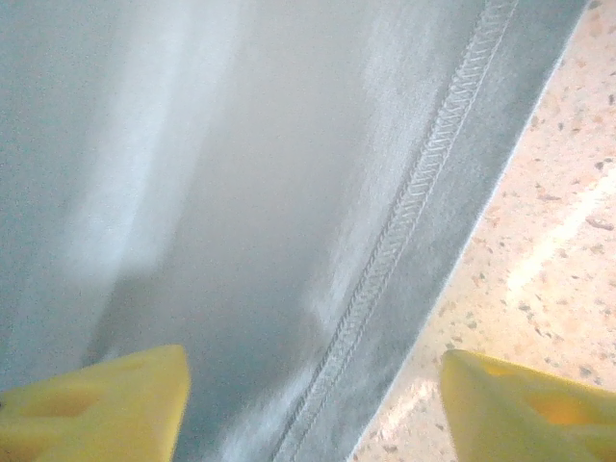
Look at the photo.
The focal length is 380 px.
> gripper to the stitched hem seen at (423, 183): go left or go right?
right
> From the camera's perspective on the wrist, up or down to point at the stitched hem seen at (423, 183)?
up
